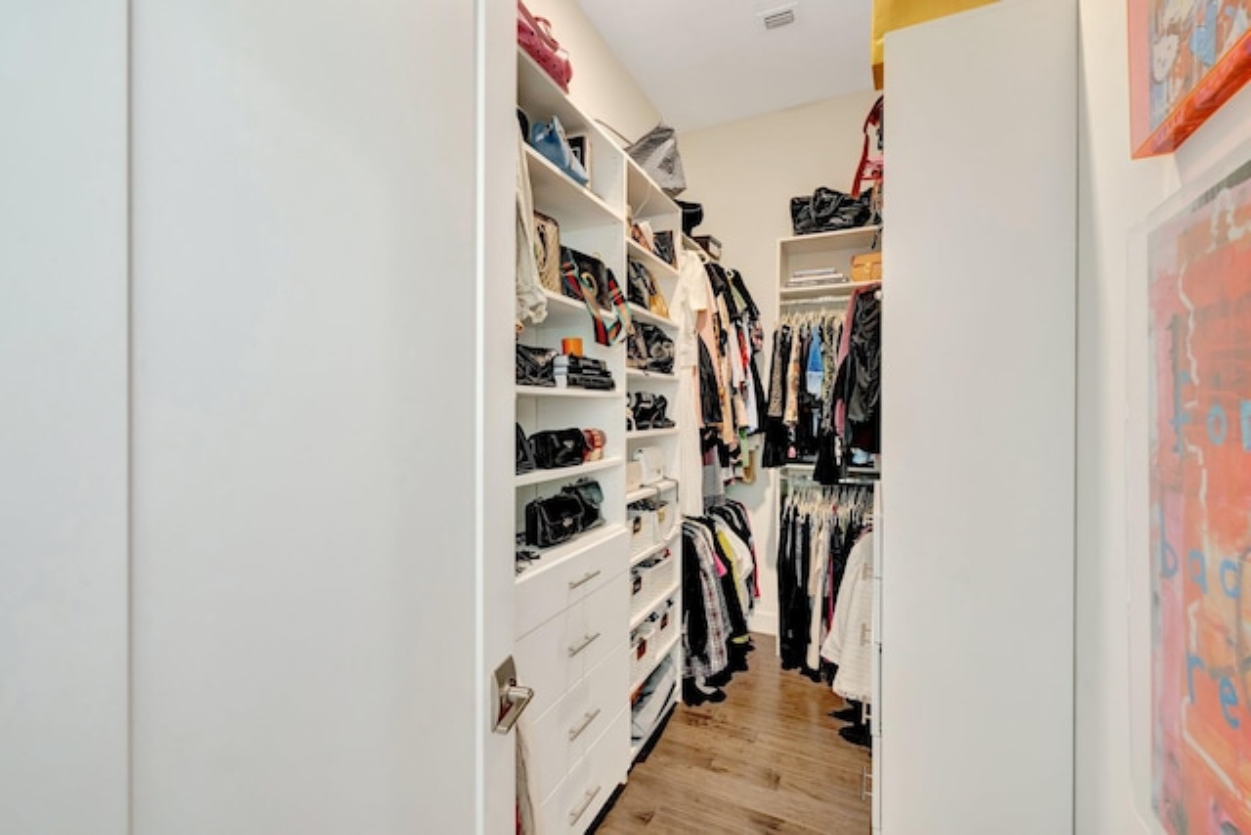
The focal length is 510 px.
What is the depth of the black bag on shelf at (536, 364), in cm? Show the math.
Edge pixels: (536, 346), (536, 386)
Physical size ≈ 11.4 cm
Size in pixels = 386 − 346 = 40 px
Distance from the camera = focal length × physical size / size in pixels = 510 × 11.4 / 40 = 145.3 cm
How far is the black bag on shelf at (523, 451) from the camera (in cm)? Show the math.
Edge pixels: (520, 423), (522, 474)
Physical size ≈ 14.4 cm
Size in pixels = √((522 − 520)² + (474 − 423)²) = 51 px
Distance from the camera = focal length × physical size / size in pixels = 510 × 14.4 / 51 = 144.0 cm
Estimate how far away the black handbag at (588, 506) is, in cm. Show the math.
Edge pixels: (577, 480), (600, 524)
Physical size ≈ 17.5 cm
Size in pixels = √((600 − 577)² + (524 − 480)²) = 50 px
Distance from the camera = focal length × physical size / size in pixels = 510 × 17.5 / 50 = 178.5 cm
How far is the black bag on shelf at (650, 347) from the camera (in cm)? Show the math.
Edge pixels: (650, 323), (650, 371)
Physical size ≈ 21.6 cm
Size in pixels = 371 − 323 = 48 px
Distance from the camera = focal length × physical size / size in pixels = 510 × 21.6 / 48 = 229.5 cm
